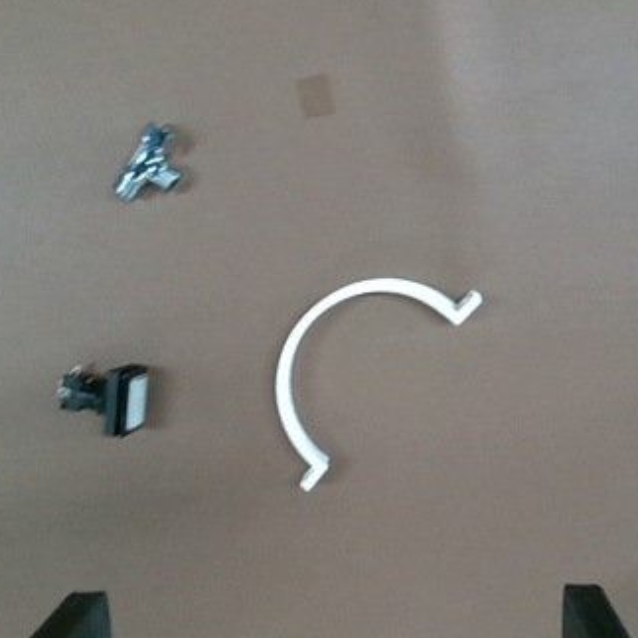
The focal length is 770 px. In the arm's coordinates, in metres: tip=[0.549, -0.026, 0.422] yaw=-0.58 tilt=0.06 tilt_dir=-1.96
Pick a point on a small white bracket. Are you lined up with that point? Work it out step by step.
Small white bracket: pixel (398, 287)
Where the gripper would land: (370, 316)
Offset right in the picture ~ 0.021 m
Offset up in the picture ~ 0.022 m
Picture right, in the arm's axes = (cos(yaw), sin(yaw)) = (cos(-0.58), sin(-0.58)) = (0.836, -0.548)
Picture up, in the arm's axes = (-sin(yaw), cos(yaw)) = (0.548, 0.836)
Move = offset right * picture right + offset up * picture up = 0.021 * (0.836, -0.548) + 0.022 * (0.548, 0.836) = (0.030, 0.007) m
New position = tip + move = (0.549, -0.026) + (0.030, 0.007) = (0.579, -0.019) m
Length of the move = sqrt(0.030**2 + 0.007**2) = 0.031 m
Lined up (within 0.02 m)? 0.031 >= 0.02, so no
